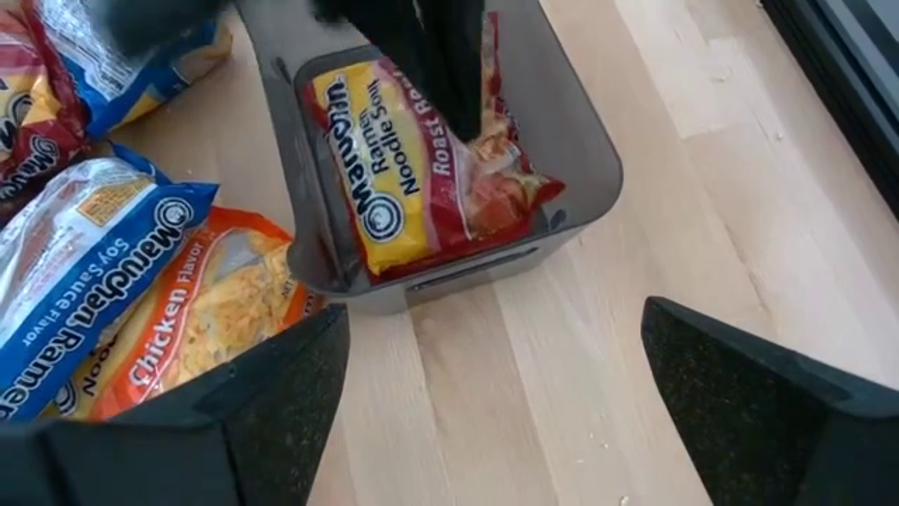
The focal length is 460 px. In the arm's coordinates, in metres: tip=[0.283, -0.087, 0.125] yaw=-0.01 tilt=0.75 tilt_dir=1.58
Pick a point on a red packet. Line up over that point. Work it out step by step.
Red packet: pixel (485, 155)
Where the gripper would land: (473, 389)
Offset right in the image ≈ 0.006 m
Offset up in the image ≈ 0.105 m
Image right, in the arm's axes = (cos(yaw), sin(yaw)) = (cos(-0.01), sin(-0.01)) = (1.000, -0.010)
Image up, in the arm's axes = (-sin(yaw), cos(yaw)) = (0.010, 1.000)
Move = offset right · image right + offset up · image up = 0.006 · (1.000, -0.010) + 0.105 · (0.010, 1.000) = (0.007, 0.105) m
Target = tip + move = (0.283, -0.087) + (0.007, 0.105) = (0.290, 0.018) m
Length of the move = √(0.007² + 0.105²) = 0.105 m
Lined up before moving (within 0.02 m)? 0.105 ≥ 0.02, so no
